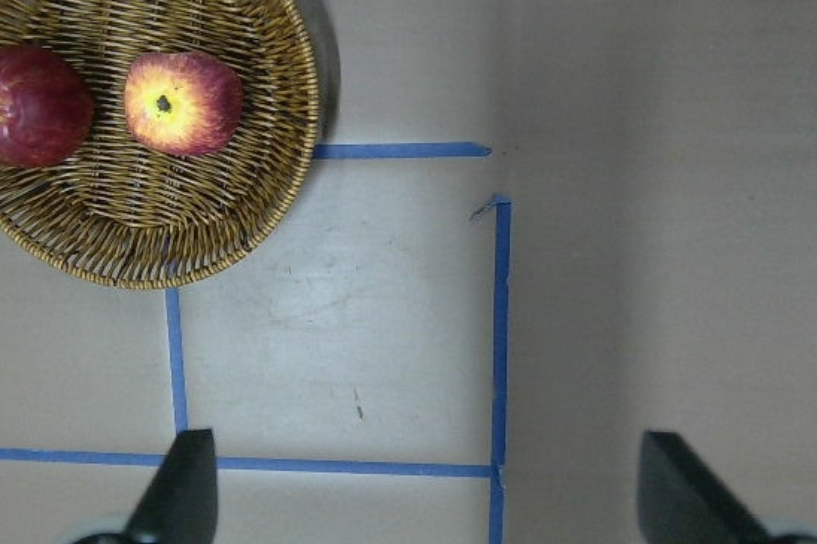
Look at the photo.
The apple near (18, 108): nearer than 17 cm to the end effector's fingertips? (yes/no) no
